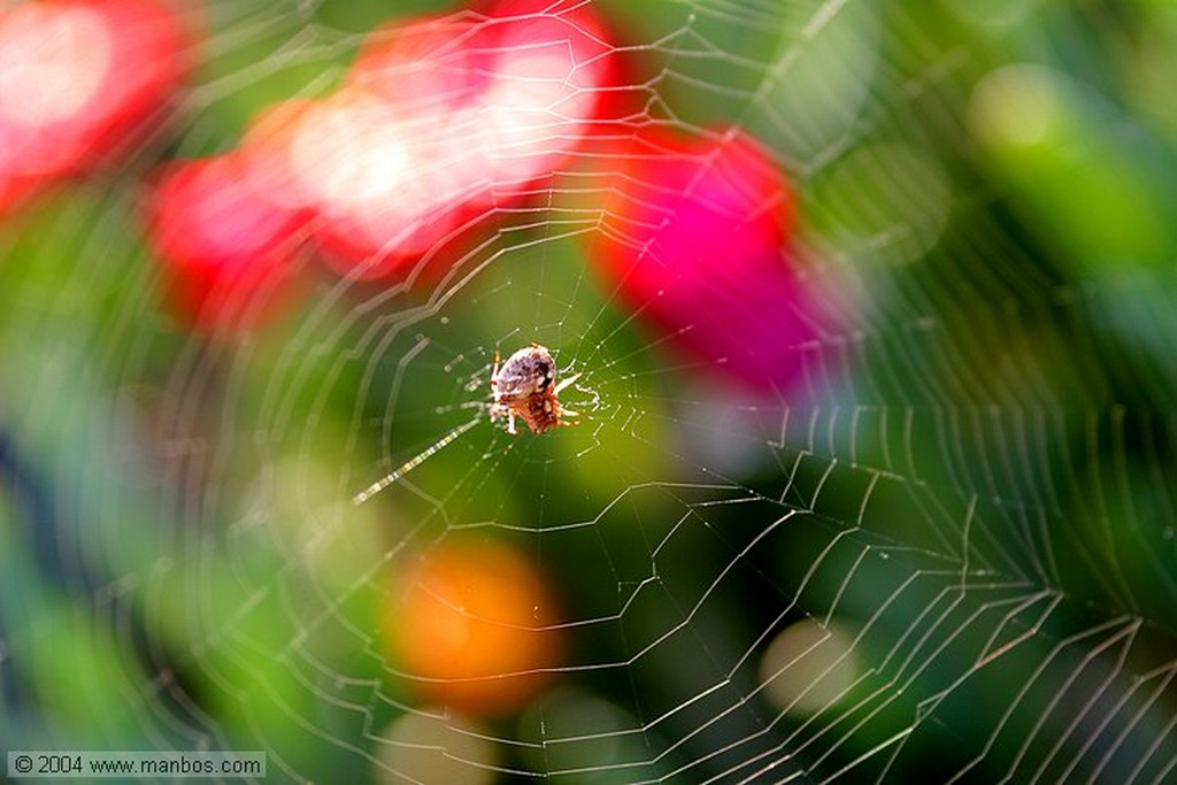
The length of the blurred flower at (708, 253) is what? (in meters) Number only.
0.053
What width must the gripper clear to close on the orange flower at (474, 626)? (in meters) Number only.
0.030
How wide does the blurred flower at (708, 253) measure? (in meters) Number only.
0.034
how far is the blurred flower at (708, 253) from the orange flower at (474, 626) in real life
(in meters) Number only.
0.079
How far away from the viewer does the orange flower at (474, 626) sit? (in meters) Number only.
0.358
